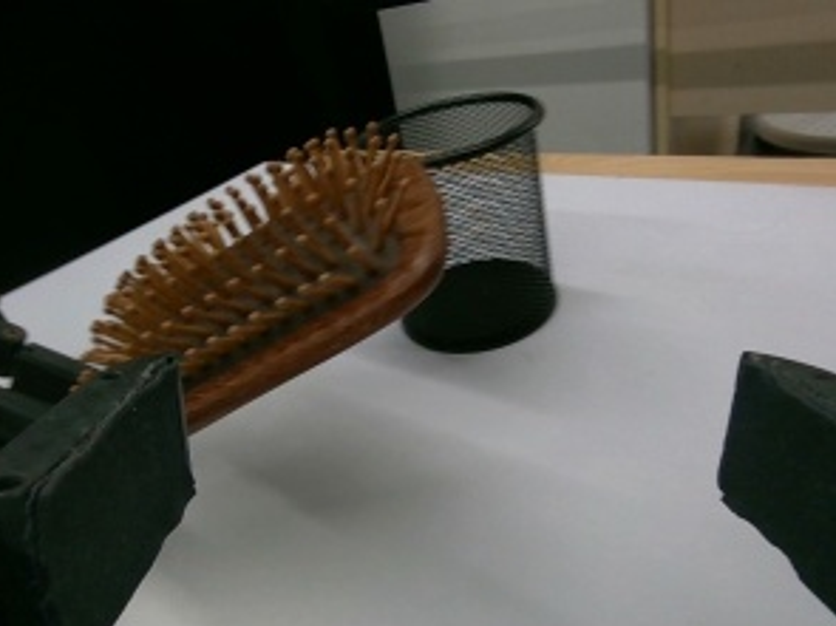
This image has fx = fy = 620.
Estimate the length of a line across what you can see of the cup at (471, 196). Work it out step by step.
Real size: about 12.4 cm
Edges: (464, 97), (482, 348)
Size in the image = sqrt((482 - 464)^2 + (348 - 97)^2) = 252 px
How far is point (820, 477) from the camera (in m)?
0.08
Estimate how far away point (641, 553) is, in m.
0.19
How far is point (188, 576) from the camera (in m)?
0.22
